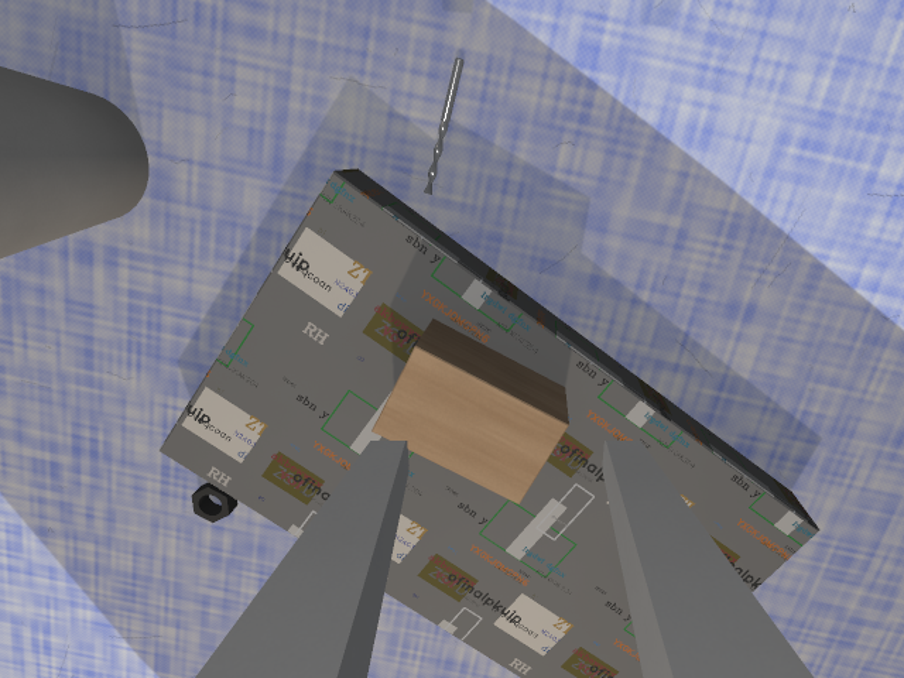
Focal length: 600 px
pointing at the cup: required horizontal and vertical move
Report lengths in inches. Left by 5.3 inches, then up by 2.4 inches.
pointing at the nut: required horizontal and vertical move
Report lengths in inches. Left by 5.3 inches, then down by 3.9 inches.
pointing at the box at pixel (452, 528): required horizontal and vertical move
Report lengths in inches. Left by 0.9 inches, then down by 3.3 inches.
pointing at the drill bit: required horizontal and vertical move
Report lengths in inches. Left by 0.9 inches, then up by 2.6 inches.
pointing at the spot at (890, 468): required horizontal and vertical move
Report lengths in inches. Right by 6.5 inches, then down by 2.8 inches.
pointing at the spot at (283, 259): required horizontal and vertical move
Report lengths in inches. Left by 3.1 inches, then up by 0.9 inches.
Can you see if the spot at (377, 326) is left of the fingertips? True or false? True.
